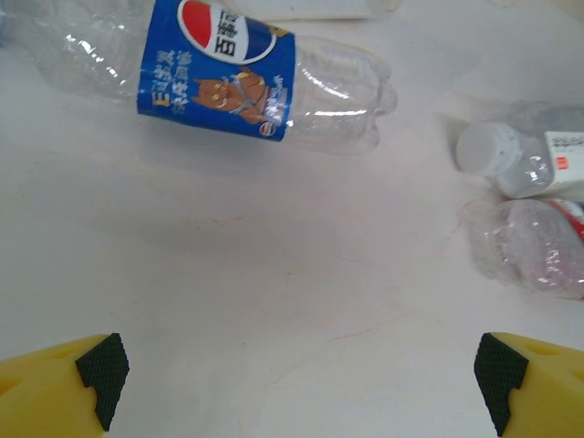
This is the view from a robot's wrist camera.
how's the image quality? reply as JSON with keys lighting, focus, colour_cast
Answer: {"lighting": "bright, somewhat washed out", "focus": "slightly soft", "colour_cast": "slight purplish tint"}
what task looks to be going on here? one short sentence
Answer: The gripper seems to be about to pick up or sort plastic bottles.
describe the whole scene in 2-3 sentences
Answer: A wrist or gripper camera looks down at a pale, scuffed surface with clear plastic bottles lying on it. One with a blue label is at the top left, and two more are cut off by the right edge. Yellow gripper fingers with dark pads show in the bottom corners.
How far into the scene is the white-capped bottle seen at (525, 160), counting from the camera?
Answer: roughly 25.9 centimeters
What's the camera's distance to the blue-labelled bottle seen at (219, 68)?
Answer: roughly 18.1 centimeters
